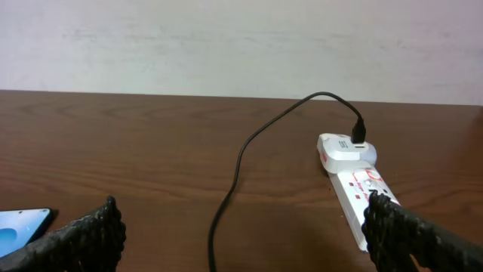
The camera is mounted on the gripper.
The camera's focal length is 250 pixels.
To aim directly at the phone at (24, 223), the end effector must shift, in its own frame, down.
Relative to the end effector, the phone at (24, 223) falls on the left.
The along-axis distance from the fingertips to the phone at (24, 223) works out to 5.5 inches.
